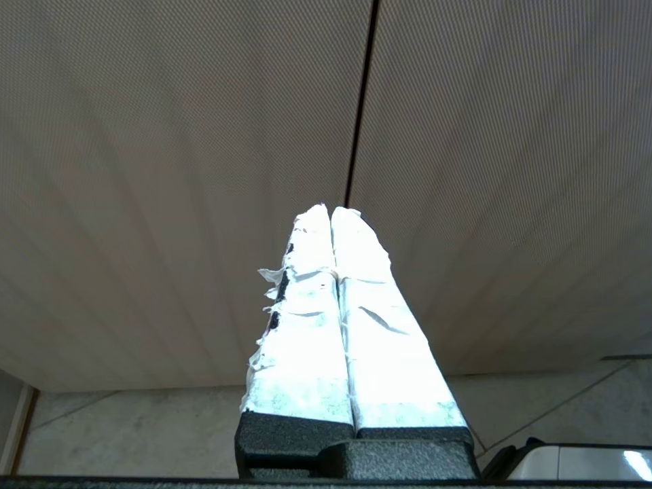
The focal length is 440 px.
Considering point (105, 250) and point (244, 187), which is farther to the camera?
point (105, 250)

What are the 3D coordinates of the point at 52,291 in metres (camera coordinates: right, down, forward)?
(-0.240, 0.041, 0.372)

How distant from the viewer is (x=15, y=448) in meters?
0.597

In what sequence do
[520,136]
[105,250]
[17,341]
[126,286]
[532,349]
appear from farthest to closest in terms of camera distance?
[532,349]
[17,341]
[126,286]
[105,250]
[520,136]

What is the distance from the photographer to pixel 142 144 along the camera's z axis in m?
0.239

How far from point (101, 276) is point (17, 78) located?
0.191 meters

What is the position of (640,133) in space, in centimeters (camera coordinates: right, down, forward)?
(18.1, -6.4, 26.9)

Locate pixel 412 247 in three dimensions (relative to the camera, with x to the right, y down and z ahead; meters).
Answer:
(0.068, 0.002, 0.355)

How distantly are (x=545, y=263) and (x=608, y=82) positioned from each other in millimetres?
196

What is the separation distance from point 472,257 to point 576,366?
45.1 centimetres

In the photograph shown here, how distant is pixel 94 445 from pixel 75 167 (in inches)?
21.37

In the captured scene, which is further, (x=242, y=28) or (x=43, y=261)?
(x=43, y=261)

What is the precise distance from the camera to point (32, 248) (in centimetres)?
31.6

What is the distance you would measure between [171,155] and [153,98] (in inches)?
1.54

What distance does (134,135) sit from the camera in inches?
9.20

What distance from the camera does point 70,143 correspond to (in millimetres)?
235

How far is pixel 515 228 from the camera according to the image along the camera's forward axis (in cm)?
34.5

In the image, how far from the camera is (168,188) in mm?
270

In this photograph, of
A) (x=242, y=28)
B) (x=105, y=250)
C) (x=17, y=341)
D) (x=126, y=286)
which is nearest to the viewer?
(x=242, y=28)

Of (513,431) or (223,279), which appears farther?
(513,431)

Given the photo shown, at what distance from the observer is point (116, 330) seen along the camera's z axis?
0.451 metres

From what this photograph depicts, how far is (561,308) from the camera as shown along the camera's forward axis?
0.492 meters

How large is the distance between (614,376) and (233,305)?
663 mm
